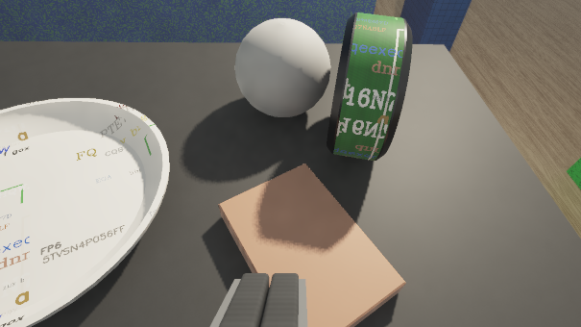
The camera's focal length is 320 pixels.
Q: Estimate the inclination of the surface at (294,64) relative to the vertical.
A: 39°
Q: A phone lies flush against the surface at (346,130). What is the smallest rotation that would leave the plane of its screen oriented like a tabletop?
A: 86°
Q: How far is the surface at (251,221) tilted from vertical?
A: 90°
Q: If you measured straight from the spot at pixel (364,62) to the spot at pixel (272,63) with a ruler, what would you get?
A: 6.1 cm
